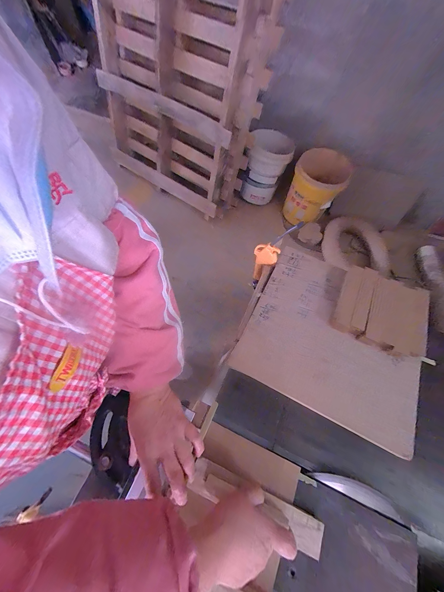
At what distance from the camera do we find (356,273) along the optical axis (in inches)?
19.66

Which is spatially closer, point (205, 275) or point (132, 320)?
point (132, 320)

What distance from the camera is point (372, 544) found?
1.070ft

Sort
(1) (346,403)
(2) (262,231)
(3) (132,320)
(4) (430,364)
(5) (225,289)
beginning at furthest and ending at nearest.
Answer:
(2) (262,231) → (5) (225,289) → (4) (430,364) → (1) (346,403) → (3) (132,320)

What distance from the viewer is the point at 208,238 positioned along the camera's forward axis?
1.608 meters

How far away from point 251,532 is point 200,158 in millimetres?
1687

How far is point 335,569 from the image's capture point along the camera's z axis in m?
0.313

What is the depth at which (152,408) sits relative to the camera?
32.6 cm

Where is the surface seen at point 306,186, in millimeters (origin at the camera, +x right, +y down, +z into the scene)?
(527, -682, 1375)

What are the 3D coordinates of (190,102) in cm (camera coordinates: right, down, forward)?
(-18.0, -110.8, 126.6)

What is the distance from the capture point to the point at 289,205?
5.059 feet

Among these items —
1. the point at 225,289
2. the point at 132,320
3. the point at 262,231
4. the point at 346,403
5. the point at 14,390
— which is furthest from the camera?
the point at 262,231

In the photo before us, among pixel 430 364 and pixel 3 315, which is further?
pixel 430 364

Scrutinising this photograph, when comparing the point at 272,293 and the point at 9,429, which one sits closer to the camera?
the point at 9,429

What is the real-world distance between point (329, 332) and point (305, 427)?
7.26 inches

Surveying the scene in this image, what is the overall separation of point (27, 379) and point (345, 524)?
1.540ft

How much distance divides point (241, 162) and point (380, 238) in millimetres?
1124

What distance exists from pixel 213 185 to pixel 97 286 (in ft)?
4.878

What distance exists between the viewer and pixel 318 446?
37.6cm

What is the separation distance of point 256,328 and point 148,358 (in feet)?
0.746

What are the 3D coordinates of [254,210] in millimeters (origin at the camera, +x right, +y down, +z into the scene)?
(238, -632, 1636)

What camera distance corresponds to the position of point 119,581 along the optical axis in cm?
17.6

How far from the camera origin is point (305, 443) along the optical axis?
379mm
